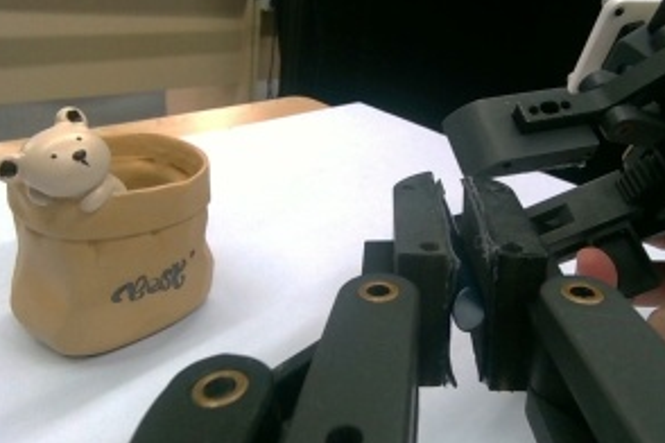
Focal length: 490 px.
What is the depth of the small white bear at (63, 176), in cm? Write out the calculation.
Physical span ≈ 3.2 cm
Endpoints: (33, 136), (89, 212)
Span in the image = sqrt((89 - 33)^2 + (212 - 136)^2) = 94 px
Distance = focal length * physical span / span in the image = 490 * 3.2 / 94 = 16.7 cm
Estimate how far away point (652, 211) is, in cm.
18.8
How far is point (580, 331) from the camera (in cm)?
6.6
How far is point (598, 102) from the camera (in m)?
0.150
